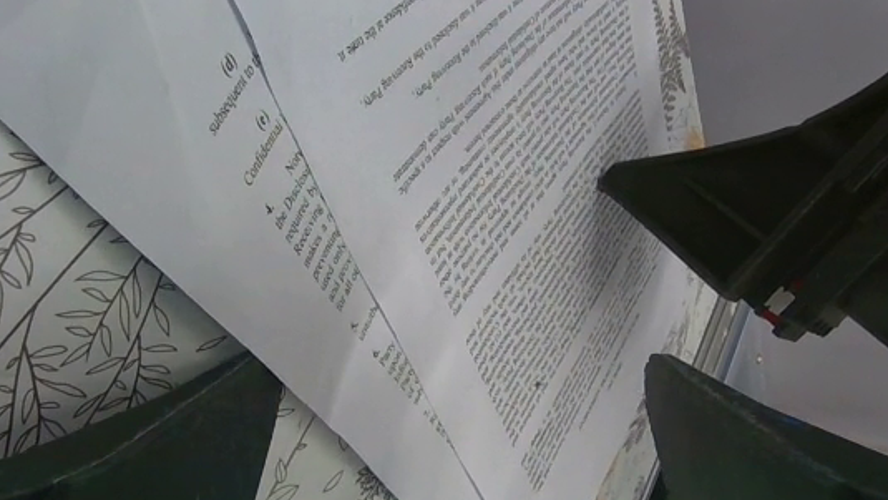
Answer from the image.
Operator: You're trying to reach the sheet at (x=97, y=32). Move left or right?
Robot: left
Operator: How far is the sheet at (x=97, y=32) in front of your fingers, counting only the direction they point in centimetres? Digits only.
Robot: 2.3
